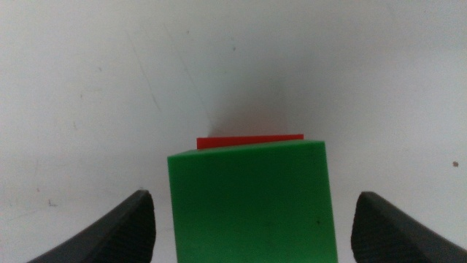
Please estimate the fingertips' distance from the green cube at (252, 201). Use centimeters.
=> From the fingertips, the distance to the green cube at (252, 201) comes to 1.1 centimeters.
